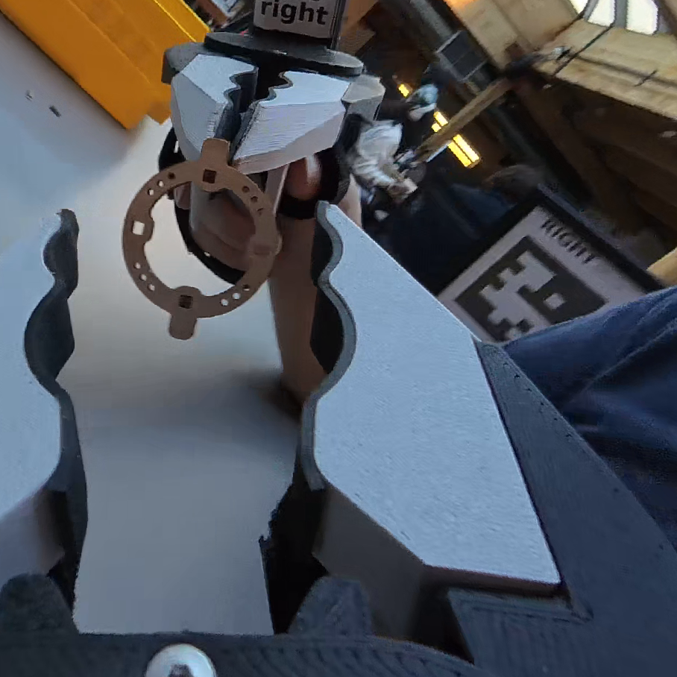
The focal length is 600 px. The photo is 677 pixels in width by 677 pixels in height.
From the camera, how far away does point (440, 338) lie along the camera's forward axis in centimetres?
10.0

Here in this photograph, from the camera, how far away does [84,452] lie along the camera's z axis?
8.86 inches

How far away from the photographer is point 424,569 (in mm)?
69

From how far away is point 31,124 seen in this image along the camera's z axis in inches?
14.00

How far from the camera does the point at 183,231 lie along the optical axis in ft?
0.89

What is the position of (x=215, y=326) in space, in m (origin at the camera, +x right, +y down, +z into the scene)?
(-0.088, -0.010, 0.404)

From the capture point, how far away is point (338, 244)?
118mm

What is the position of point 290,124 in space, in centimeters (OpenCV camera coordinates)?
(-1.6, -6.6, 17.9)

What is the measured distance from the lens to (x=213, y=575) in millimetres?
250

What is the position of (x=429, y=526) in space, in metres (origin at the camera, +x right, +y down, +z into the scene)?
(0.008, 0.020, 0.073)

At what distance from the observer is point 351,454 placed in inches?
3.11

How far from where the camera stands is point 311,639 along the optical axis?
5.7 cm
